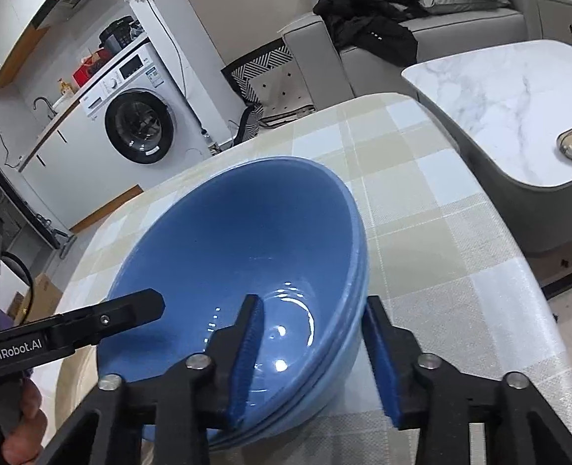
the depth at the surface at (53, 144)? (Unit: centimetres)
188.0
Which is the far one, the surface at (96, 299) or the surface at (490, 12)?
surface at (490, 12)
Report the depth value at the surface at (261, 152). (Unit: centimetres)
49.0
